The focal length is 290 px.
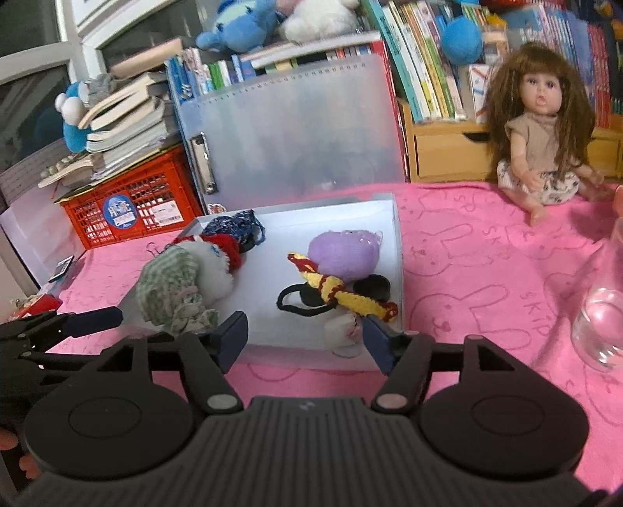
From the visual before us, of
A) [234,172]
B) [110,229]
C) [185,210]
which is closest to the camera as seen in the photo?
[234,172]

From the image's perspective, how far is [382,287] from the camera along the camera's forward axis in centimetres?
24.7

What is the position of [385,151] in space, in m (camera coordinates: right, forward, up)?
(0.114, 0.403, 0.143)

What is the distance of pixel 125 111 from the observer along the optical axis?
14.80 inches

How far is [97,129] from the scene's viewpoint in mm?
406

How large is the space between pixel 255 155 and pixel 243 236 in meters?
0.140

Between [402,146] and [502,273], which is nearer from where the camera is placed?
[502,273]

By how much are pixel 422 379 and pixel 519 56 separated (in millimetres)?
436

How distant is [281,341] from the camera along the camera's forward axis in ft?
0.783

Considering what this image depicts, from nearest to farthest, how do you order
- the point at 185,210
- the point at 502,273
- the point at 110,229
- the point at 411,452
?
the point at 411,452 < the point at 502,273 < the point at 185,210 < the point at 110,229

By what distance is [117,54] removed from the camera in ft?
1.796

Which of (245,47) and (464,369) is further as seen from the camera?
(245,47)

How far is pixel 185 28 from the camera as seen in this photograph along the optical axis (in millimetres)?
547

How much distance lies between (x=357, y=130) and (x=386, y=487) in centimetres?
42.4

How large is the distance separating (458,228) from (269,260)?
0.754ft

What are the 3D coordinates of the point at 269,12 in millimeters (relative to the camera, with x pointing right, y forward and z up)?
(-63, 355, 386)

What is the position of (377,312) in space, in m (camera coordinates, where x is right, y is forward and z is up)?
(0.055, 0.223, -0.051)

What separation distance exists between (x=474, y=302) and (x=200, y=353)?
231 millimetres

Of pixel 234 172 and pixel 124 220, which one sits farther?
pixel 124 220

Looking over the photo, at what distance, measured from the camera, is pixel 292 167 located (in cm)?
43.5

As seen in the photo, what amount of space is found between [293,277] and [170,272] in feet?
0.414

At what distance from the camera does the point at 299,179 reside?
44.2 centimetres

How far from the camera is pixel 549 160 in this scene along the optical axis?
287 millimetres
